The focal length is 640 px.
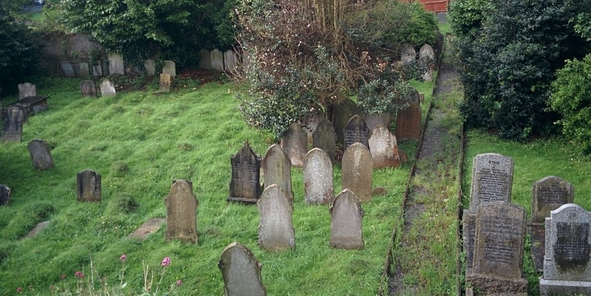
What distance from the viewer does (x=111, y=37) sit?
71.0ft

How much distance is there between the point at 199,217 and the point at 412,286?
4327mm

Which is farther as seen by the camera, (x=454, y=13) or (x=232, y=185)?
(x=454, y=13)

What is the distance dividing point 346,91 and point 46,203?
6.79 m

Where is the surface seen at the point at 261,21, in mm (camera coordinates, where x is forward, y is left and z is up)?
(15641, 828, 3073)

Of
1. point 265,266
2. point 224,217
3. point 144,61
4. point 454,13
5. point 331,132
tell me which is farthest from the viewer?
point 144,61

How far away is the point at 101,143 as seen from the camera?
1647 centimetres

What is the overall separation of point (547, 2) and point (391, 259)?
8770 mm

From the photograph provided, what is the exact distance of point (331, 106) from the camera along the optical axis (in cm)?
1528

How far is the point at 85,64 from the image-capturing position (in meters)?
24.3

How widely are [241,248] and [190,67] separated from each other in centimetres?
1617

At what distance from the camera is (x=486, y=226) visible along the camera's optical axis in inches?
338

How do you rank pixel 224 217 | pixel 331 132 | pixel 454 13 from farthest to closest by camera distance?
pixel 454 13 → pixel 331 132 → pixel 224 217

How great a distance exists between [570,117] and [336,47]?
5.35 metres

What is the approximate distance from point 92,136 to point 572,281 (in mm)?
12883

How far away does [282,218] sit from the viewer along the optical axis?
998 centimetres

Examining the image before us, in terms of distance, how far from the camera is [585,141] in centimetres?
1328

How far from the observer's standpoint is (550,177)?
34.6 feet

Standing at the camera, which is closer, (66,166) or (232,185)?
(232,185)

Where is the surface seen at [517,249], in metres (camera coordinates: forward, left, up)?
(8.53, -2.94, -1.35)

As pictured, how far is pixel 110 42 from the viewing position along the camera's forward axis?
22225 millimetres

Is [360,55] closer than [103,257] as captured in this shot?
No

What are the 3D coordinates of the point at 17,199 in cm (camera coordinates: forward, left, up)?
(1316, 566, -105)
